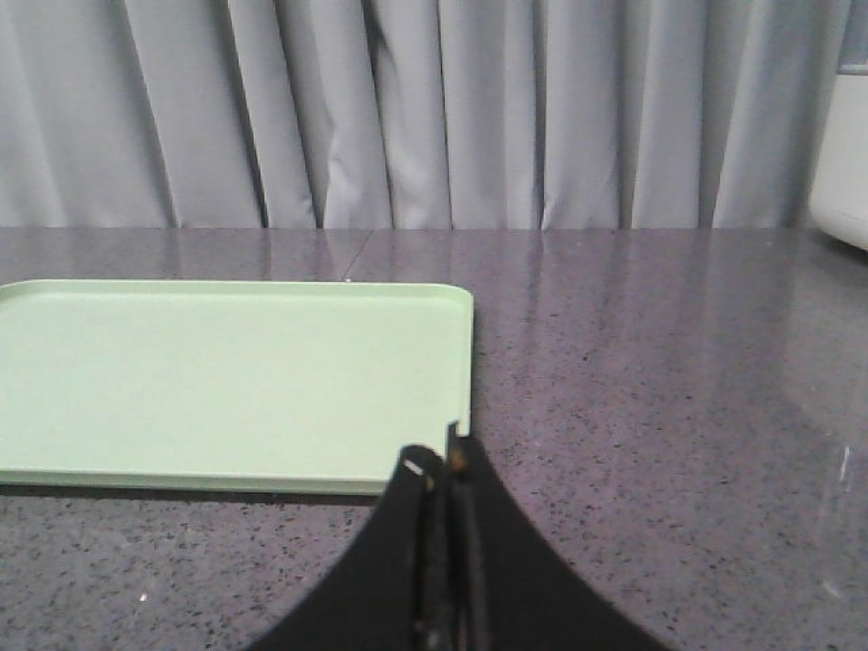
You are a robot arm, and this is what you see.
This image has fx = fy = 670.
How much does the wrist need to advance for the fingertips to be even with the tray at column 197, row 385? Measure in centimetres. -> 24.3 cm
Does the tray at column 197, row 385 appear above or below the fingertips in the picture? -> above
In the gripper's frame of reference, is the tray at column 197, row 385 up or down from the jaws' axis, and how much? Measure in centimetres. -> down by 10.4 cm
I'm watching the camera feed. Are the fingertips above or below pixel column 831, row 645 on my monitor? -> above
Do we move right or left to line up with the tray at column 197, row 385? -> left
